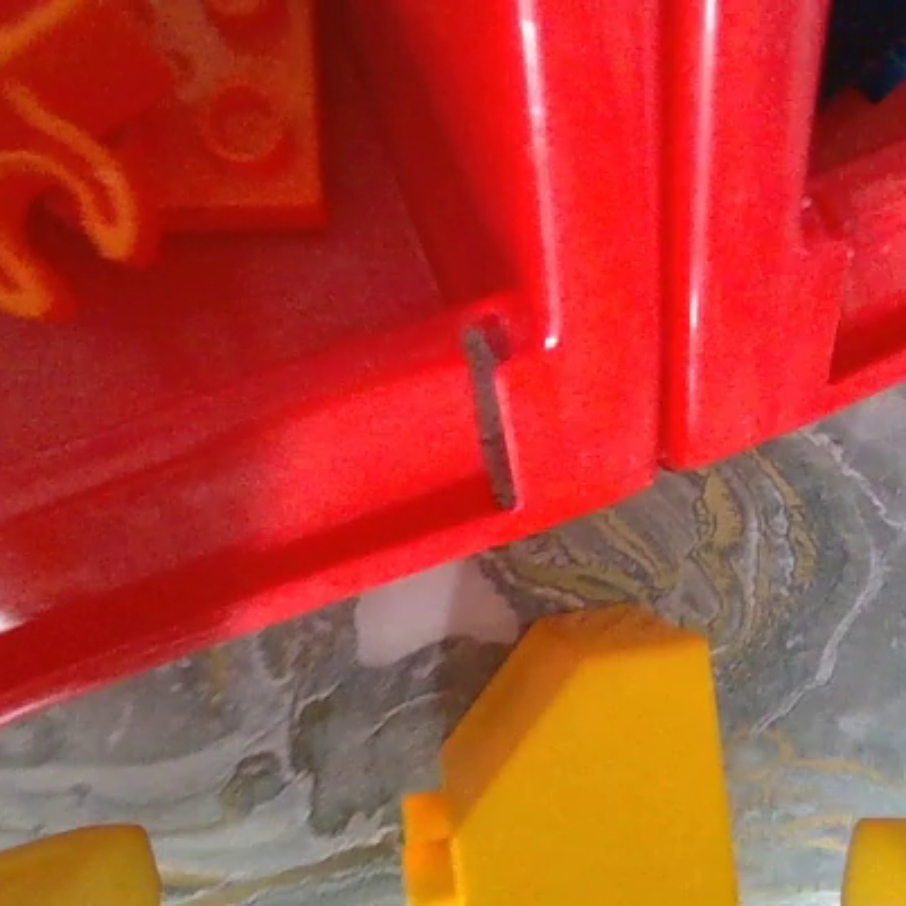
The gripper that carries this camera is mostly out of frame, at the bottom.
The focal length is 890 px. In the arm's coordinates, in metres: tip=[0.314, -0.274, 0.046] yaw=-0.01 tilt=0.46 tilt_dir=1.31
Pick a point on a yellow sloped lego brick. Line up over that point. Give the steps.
Yellow sloped lego brick: at (589, 789)
Spot straight below the gripper: (496, 874)
Gap right in the image ≈ 0.009 m
Gap up in the image ≈ 0.010 m
Image right, in the arm's axes = (cos(yaw), sin(yaw)) = (cos(-0.01), sin(-0.01)) = (1.000, -0.010)
Image up, in the arm's axes = (-sin(yaw), cos(yaw)) = (0.010, 1.000)
Move = gap right * image right + gap up * image up = 0.009 * (1.000, -0.010) + 0.010 * (0.010, 1.000) = (0.009, 0.010) m
New position = tip + move = (0.314, -0.274) + (0.009, 0.010) = (0.323, -0.264) m
Distance to move = sqrt(0.009^2 + 0.010^2) = 0.013 m
Lined up to begin with (within 0.02 m)? 0.013 < 0.02, so yes
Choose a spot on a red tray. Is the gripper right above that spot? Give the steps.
Red tray: at (609, 294)
Spot straight below the gripper: (496, 874)
Gap right in the image ≈ 0.005 m
Gap up in the image ≈ 0.053 m
Image right, in the arm's axes = (cos(yaw), sin(yaw)) = (cos(-0.01), sin(-0.01)) = (1.000, -0.010)
Image up, in the arm's axes = (-sin(yaw), cos(yaw)) = (0.010, 1.000)
Move = gap right * image right + gap up * image up = 0.005 * (1.000, -0.010) + 0.053 * (0.010, 1.000) = (0.006, 0.053) m
New position = tip + move = (0.314, -0.274) + (0.006, 0.053) = (0.320, -0.221) m
Distance to move = sqrt(0.006^2 + 0.053^2) = 0.053 m
Lined up (within 0.02 m)? 0.053 >= 0.02, so no
